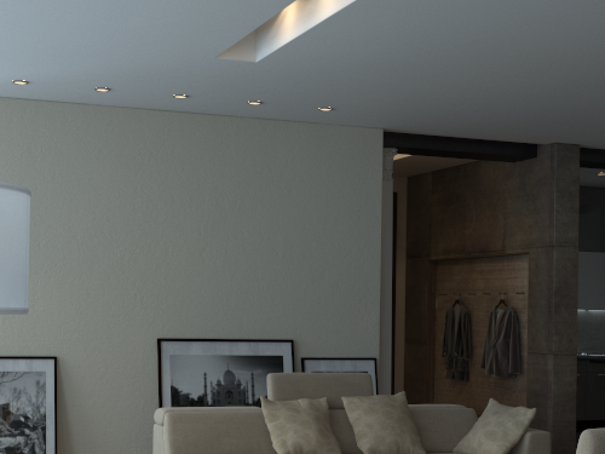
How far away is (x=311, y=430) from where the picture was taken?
712 cm

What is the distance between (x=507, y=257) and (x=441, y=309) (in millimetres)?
1436

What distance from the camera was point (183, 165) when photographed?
8.81 metres

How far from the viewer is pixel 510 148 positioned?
10345 millimetres

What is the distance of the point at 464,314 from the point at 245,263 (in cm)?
352

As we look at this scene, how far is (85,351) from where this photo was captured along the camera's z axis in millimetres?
8394

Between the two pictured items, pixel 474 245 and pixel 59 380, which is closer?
pixel 59 380

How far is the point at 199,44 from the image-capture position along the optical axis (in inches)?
260

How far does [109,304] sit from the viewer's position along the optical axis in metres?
8.49

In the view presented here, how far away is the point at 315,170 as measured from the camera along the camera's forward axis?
364 inches

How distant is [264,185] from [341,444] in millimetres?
2587

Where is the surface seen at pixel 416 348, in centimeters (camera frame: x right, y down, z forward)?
(132, 140, 1245)

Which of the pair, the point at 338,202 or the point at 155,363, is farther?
the point at 338,202

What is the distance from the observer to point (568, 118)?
29.3 feet

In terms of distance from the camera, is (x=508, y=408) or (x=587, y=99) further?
(x=587, y=99)

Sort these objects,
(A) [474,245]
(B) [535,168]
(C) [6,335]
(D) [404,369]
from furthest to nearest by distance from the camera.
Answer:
(D) [404,369] > (A) [474,245] > (B) [535,168] > (C) [6,335]

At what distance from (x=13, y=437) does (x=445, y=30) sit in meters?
4.43

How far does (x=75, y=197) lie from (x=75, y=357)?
1.26 meters

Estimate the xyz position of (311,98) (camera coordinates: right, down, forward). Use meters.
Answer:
(0.07, -0.97, 8.25)

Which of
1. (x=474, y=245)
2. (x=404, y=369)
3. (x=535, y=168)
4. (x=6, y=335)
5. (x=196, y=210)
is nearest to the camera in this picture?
(x=6, y=335)

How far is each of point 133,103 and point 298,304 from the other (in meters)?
2.17

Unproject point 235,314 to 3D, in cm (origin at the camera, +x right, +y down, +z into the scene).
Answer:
(-56, 73, 889)

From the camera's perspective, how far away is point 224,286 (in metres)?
8.87
